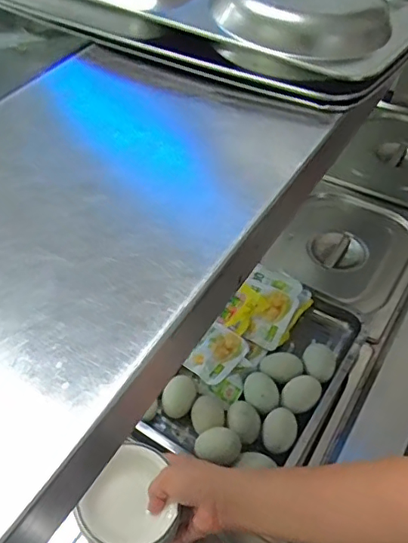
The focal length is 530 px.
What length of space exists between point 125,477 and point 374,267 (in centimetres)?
59.8

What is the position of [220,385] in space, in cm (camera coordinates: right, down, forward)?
(2.2, 15.8, 72.6)

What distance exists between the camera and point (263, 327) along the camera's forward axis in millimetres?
773

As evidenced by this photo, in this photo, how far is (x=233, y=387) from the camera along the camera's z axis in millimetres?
728

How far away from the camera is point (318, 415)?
2.338ft

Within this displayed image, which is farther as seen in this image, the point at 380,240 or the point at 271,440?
the point at 380,240

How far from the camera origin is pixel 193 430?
0.703 m

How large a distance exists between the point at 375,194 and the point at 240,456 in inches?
24.64

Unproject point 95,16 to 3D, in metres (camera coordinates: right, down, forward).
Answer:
(-0.078, -0.182, 0.384)

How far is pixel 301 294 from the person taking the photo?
823 mm

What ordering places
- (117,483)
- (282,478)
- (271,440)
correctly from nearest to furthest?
(282,478)
(117,483)
(271,440)

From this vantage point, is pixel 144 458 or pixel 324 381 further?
pixel 324 381

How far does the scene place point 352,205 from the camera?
3.391 ft

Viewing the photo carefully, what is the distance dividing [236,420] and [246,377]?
2.85 inches

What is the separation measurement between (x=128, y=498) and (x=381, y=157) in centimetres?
93.4

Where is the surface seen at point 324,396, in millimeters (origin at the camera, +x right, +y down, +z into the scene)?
(163, 170, 724)

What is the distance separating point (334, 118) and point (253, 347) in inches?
19.90

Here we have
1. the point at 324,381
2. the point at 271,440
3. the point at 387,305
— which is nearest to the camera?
the point at 271,440

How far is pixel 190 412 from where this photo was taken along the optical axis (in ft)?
2.309

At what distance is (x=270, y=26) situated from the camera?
1.100 ft

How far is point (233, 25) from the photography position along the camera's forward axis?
34.0cm

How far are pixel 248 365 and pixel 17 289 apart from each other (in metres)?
0.340

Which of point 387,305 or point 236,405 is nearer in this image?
point 236,405
